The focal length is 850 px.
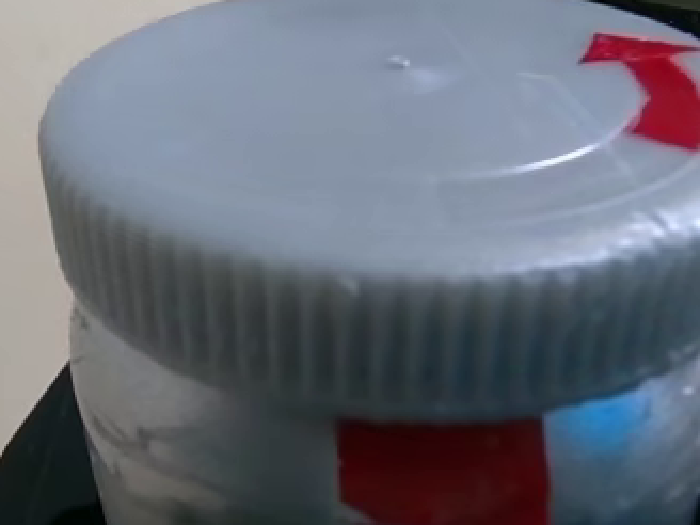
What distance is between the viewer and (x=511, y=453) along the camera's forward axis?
0.062m

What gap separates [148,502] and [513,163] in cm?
4.1

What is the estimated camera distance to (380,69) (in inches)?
2.94

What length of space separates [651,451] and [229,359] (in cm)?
3.5

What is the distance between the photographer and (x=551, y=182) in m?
0.061

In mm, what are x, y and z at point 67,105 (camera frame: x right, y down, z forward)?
(-24, -13, 69)

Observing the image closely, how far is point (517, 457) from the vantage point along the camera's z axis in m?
0.062

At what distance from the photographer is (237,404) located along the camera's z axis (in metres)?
0.061

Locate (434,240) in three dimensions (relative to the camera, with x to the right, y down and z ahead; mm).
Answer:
(6, -1, 55)

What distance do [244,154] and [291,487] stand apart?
0.083 ft

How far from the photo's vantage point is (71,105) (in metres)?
0.069

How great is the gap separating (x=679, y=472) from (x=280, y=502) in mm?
35

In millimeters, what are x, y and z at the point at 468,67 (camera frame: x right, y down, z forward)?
(11, -18, 76)

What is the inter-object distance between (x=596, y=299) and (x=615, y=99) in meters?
0.023

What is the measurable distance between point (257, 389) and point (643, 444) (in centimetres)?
3.1

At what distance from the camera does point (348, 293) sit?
0.054 m

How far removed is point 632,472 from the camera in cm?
6.8

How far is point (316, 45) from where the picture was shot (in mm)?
79
